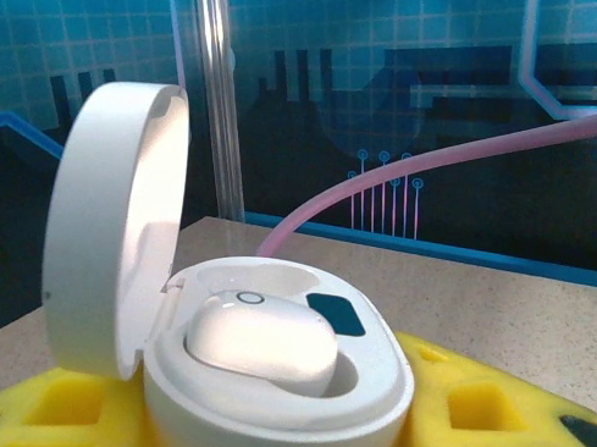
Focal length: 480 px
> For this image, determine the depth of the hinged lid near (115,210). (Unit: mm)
~53 millimeters
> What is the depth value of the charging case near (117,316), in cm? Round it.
~6 centimeters
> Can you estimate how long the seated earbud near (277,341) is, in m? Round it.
~0.02 meters
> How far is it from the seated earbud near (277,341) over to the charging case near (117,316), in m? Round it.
~0.02 meters
